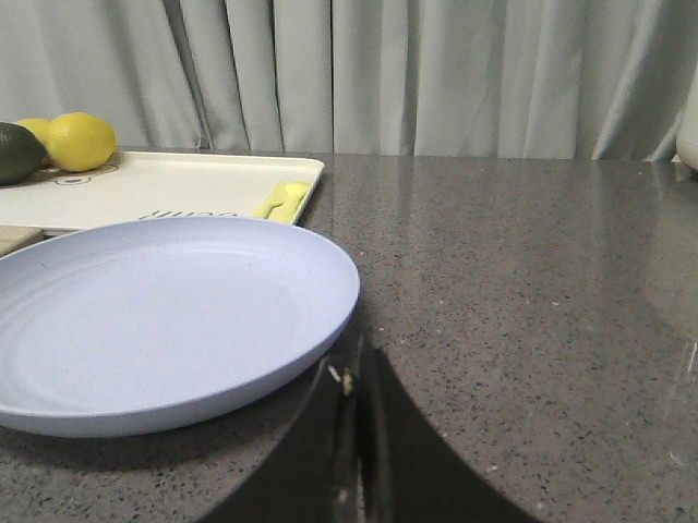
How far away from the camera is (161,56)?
723 mm

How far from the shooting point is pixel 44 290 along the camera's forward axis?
348 millimetres

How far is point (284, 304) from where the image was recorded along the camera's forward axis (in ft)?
1.111

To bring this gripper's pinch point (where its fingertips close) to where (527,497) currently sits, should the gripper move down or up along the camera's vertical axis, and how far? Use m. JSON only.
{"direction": "down", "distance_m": 0.064}

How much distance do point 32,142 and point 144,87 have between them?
0.226 m

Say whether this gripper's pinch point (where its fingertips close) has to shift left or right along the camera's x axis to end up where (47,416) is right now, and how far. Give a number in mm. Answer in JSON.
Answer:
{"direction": "left", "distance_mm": 115}

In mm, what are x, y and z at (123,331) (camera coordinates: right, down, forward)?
(-129, 48, 315)

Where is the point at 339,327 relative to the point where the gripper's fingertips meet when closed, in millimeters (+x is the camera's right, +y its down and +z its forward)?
(-6, 7, 146)

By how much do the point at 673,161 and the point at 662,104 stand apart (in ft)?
0.250

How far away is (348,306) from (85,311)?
17.0 cm

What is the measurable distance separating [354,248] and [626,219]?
26.1cm

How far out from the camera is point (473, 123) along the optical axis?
0.721m

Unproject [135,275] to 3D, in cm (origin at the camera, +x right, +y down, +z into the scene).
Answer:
(-14.6, 1.8, 37.6)

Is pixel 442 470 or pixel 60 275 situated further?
pixel 60 275

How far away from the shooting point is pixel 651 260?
413 millimetres

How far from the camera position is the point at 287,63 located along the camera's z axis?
2.373 ft

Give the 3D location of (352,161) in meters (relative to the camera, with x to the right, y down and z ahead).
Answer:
(0.010, -0.115, 0.705)

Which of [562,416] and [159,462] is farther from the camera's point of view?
[562,416]

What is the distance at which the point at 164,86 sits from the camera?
749mm

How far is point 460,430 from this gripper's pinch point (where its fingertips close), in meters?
0.142

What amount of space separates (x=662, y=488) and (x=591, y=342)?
105 mm

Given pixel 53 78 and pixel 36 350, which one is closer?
pixel 36 350

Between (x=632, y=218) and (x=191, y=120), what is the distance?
0.566m

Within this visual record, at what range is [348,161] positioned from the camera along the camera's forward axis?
70.5 centimetres

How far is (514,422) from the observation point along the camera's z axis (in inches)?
9.69

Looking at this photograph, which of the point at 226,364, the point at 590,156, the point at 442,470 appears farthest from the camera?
the point at 590,156

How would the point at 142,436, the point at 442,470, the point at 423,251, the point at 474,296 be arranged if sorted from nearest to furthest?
the point at 442,470 → the point at 142,436 → the point at 474,296 → the point at 423,251
